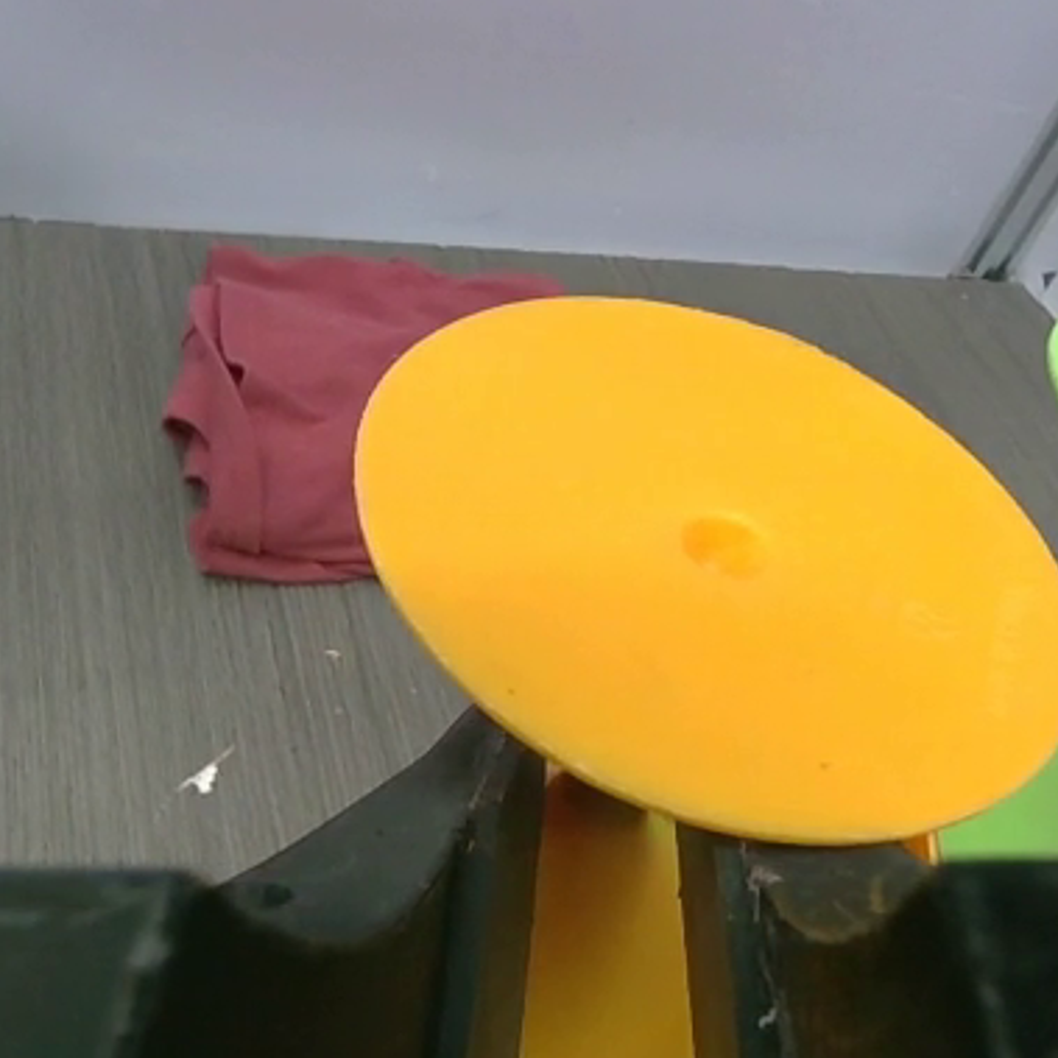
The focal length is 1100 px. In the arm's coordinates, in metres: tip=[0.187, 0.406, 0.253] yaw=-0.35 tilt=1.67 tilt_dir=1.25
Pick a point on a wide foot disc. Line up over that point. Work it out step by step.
Wide foot disc: at (721, 568)
Where the gripper would land: (605, 696)
Gap right in the picture ~ -0.002 m
Gap up in the picture ~ -0.019 m (as if seen from straight overhead; perspective puts the point's pixel above the landing spot)
Picture right, in the arm's axes = (cos(yaw), sin(yaw)) = (cos(-0.35), sin(-0.35)) = (0.939, -0.343)
Picture up, in the arm's axes = (-sin(yaw), cos(yaw)) = (0.343, 0.939)
Move = gap right * picture right + gap up * picture up = -0.002 * (0.939, -0.343) + (-0.019) * (0.343, 0.939) = (-0.008, -0.017) m
Target = tip + move = (0.187, 0.406) + (-0.008, -0.017) = (0.179, 0.389) m
Distance to move = sqrt((-0.008)**2 + (-0.017)**2) = 0.019 m
Already lined up (within 0.02 m)? 0.019 < 0.02, so yes
